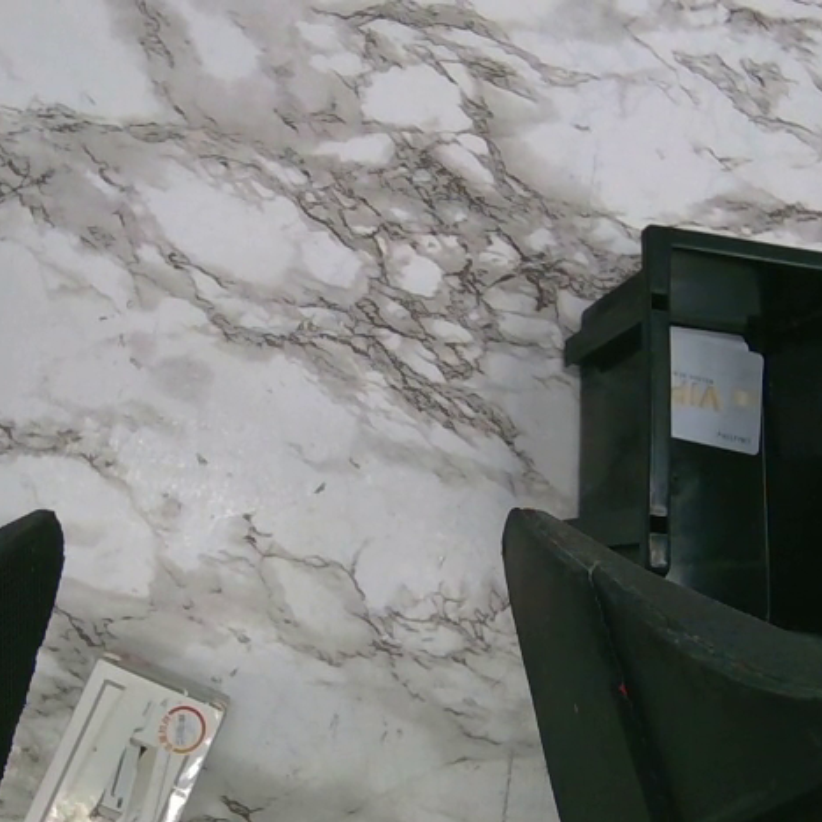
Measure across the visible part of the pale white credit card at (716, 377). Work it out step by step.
True span ≈ 5.8 cm
Edge pixels: (714, 445), (718, 335)
Apparent span = sqrt((718 - 714)^2 + (445 - 335)^2) = 110 px
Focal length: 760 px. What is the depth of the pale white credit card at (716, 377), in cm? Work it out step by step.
Distance from the camera = focal length * true span / apparent span = 760 * 5.8 / 110 = 40.1 cm
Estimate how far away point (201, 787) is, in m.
0.319
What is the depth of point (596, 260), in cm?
39.3
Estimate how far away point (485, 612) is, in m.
0.350
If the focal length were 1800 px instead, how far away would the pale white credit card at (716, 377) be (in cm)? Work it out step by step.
Distance from the camera = focal length * true span / apparent span = 1800 * 5.8 / 110 = 94.9 cm
